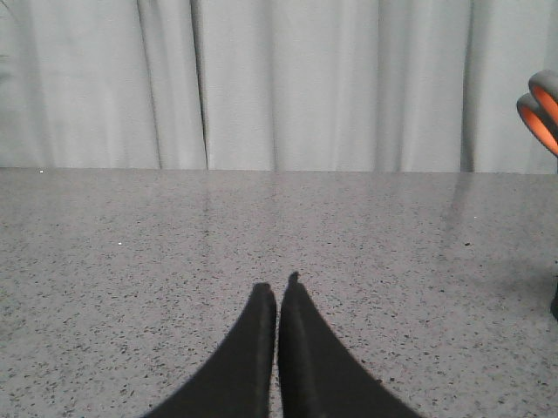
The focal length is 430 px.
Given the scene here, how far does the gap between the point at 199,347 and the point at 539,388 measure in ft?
0.642

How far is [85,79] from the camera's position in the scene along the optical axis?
63.7 cm

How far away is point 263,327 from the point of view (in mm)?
88

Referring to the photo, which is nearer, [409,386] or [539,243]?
[409,386]

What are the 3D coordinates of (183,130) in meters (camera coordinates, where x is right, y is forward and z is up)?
(-0.143, 0.640, 0.092)

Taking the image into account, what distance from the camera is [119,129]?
2.116 feet

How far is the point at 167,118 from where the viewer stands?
25.43 inches

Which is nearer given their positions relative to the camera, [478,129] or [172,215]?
[172,215]

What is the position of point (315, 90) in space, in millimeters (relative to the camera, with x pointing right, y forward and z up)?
(54, 659, 156)

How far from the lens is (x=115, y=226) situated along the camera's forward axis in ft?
1.462

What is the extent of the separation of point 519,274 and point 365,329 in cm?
16.1

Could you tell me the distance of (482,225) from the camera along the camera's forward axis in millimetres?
461

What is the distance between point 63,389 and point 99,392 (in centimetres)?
2.1

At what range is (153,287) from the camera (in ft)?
1.094

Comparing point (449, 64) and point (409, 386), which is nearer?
point (409, 386)

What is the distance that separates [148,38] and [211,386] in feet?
2.082

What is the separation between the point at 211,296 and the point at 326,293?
0.087 metres

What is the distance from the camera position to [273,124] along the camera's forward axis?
66.2 cm

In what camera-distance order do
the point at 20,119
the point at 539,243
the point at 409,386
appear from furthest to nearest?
1. the point at 20,119
2. the point at 539,243
3. the point at 409,386

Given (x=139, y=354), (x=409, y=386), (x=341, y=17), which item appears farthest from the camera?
(x=341, y=17)

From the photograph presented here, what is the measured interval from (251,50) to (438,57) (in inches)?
10.70

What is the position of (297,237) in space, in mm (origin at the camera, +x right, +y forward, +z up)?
(18, 427, -45)

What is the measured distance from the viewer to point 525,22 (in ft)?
1.994
